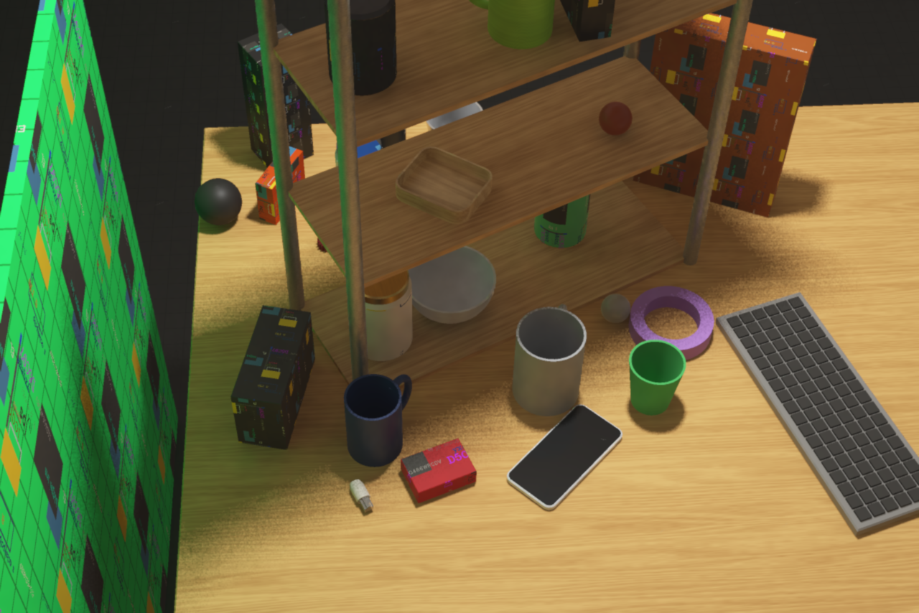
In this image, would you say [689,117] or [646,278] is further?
[646,278]

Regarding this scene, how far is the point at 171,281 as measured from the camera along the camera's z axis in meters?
2.991

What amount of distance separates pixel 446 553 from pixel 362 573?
4.05 inches

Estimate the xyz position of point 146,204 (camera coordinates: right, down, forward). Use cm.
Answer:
(-67.9, -22.1, 313.2)

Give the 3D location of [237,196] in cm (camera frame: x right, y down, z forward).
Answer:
(-31.3, -15.5, 202.8)

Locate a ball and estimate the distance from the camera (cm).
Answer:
[615,308], 192.7 cm

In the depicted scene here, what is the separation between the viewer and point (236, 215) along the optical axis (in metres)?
2.039

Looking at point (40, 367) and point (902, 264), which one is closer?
point (40, 367)

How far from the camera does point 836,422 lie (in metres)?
1.834

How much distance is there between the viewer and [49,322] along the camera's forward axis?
171.3cm

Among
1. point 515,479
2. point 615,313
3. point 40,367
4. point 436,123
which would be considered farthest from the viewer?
point 436,123

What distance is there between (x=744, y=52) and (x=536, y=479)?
0.624 meters

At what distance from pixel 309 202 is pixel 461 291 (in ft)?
0.973

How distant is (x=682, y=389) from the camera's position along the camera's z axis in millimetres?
1885

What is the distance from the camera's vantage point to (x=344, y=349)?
6.259 feet

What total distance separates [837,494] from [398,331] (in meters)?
0.584

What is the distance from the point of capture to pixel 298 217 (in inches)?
81.61

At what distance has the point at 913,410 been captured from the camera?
1870mm
